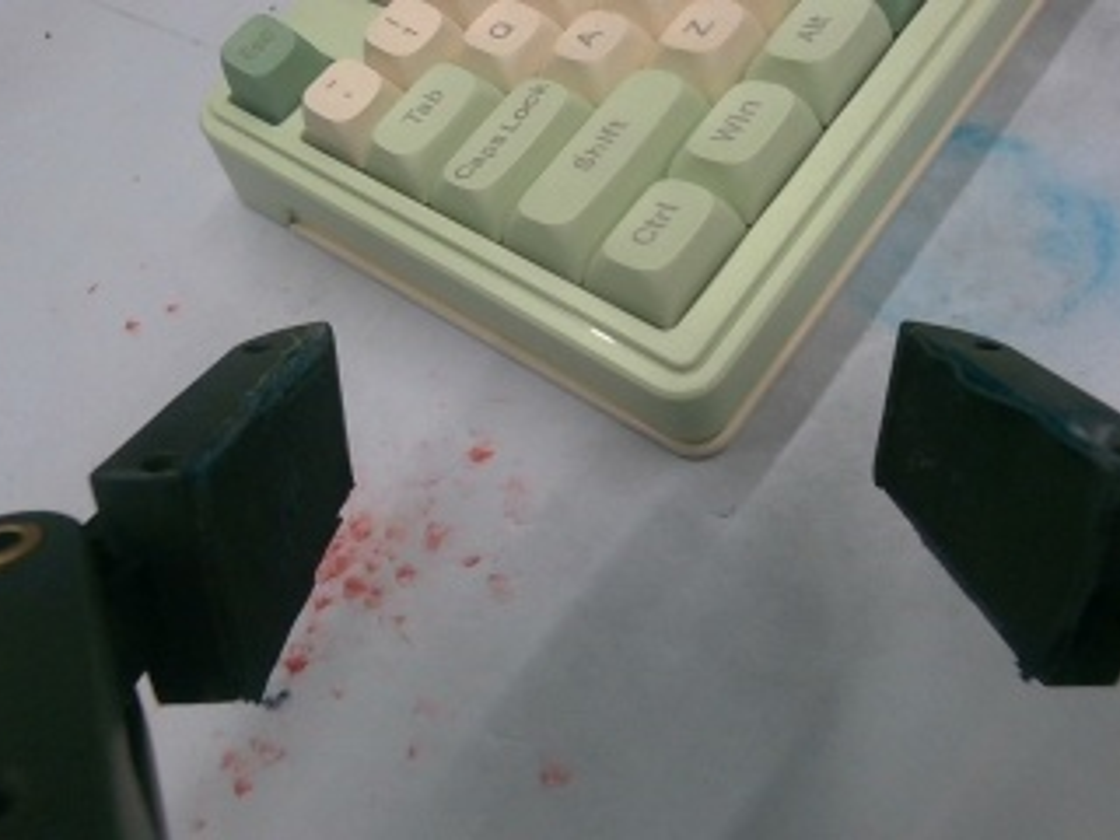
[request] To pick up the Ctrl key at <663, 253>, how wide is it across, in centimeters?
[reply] I'd estimate 2.2 centimeters.
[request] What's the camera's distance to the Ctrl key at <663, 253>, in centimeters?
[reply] 11.7 centimeters from the camera.
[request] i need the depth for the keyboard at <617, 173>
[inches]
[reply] Around 5.0 inches.
